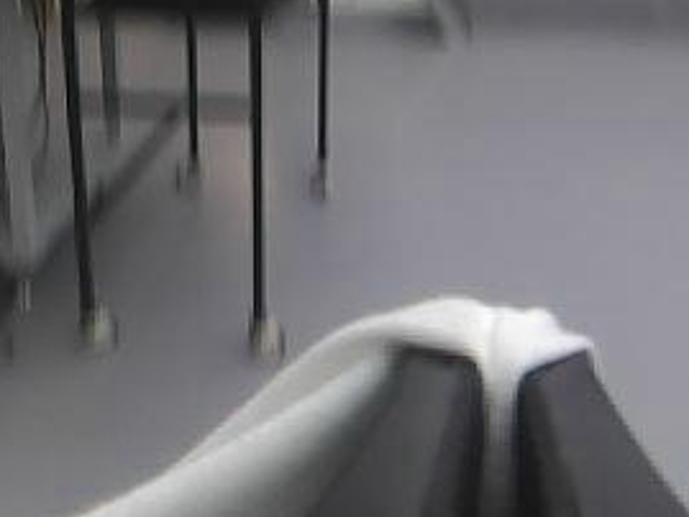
Please report the distance between the lens and point (19, 108).
a: 2.74 m b: 1.31 m
Answer: a
What depth does the camera see point (11, 441) at?
a: 4.78 m b: 2.28 m
Answer: b
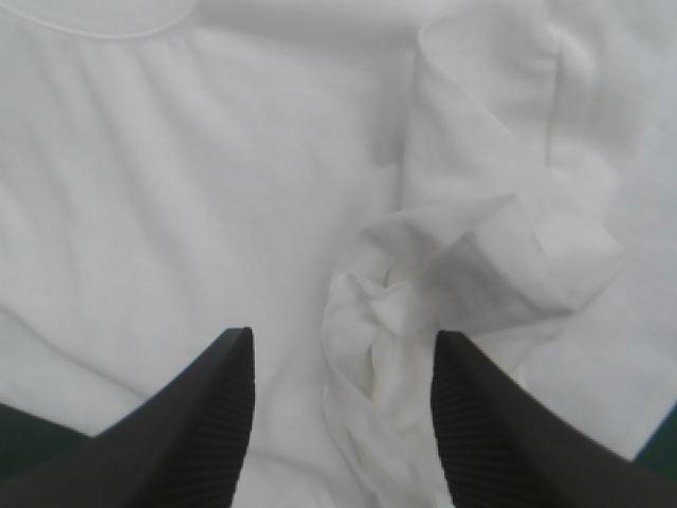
Please report the distance between the lens and point (253, 18).
a: 0.06 m b: 0.18 m c: 0.11 m
Answer: b
What depth does the camera see point (378, 387) at?
a: 0.41 m b: 0.20 m
Answer: b
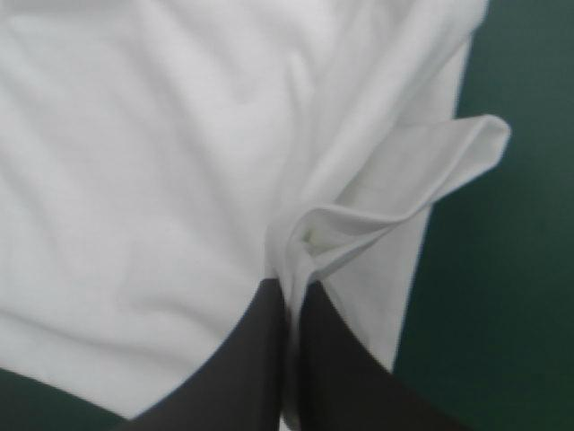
Please report the distance between the lens and point (260, 350).
a: 0.02 m b: 0.08 m c: 0.05 m d: 0.03 m
Answer: b
What depth does the camera see point (116, 369) at?
a: 0.24 m b: 0.88 m c: 0.46 m
Answer: a
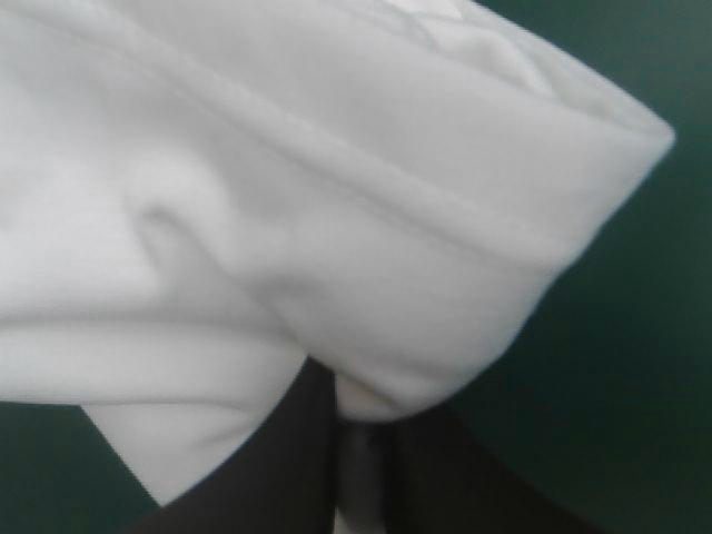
Please report the distance between the lens and point (641, 359).
a: 0.07 m b: 0.11 m
Answer: b
What depth does the camera see point (532, 28) at?
a: 0.11 m b: 0.51 m c: 1.09 m d: 0.24 m
Answer: a
